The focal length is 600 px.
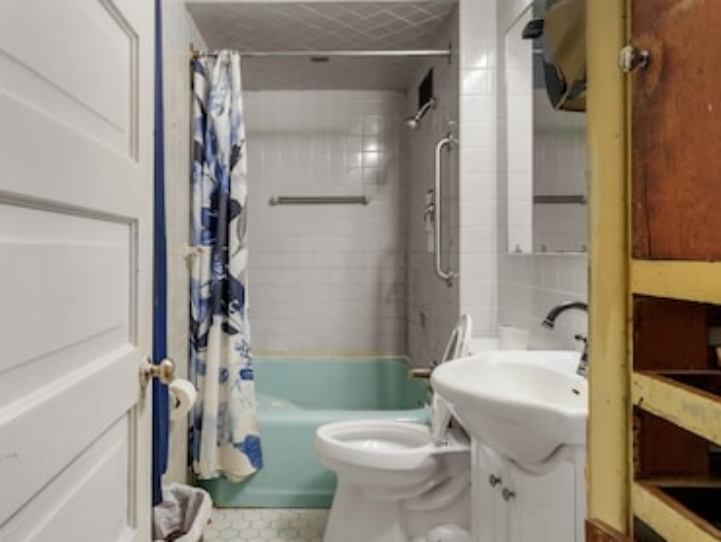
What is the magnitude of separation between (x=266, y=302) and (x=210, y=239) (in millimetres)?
1344

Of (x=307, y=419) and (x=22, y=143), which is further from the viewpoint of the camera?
(x=307, y=419)

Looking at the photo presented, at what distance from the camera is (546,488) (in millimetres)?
1231

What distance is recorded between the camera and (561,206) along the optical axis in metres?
1.91

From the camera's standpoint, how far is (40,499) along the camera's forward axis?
616 millimetres

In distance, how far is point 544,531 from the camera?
1249 millimetres

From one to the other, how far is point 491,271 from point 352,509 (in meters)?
1.05

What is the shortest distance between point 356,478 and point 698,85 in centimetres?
168

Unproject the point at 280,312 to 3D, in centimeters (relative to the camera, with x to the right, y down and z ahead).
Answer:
(-51, 25, 366)

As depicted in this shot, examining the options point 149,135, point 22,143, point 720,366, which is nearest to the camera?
point 22,143

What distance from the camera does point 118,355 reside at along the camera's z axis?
849mm

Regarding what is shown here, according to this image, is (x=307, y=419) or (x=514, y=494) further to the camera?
(x=307, y=419)

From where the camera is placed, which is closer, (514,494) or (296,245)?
(514,494)

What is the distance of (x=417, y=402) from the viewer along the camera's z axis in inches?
129

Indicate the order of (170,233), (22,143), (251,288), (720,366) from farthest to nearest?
(251,288)
(170,233)
(720,366)
(22,143)

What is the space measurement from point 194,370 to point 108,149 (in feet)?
5.67

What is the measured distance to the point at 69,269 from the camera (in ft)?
2.22

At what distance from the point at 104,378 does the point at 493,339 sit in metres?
1.80

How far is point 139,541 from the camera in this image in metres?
0.97

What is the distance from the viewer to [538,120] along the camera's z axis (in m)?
2.14

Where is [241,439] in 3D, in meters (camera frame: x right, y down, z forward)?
(-0.48, 0.66, 2.36)

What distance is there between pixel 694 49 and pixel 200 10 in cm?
230

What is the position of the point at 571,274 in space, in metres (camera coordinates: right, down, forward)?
(0.62, 0.01, 1.84)
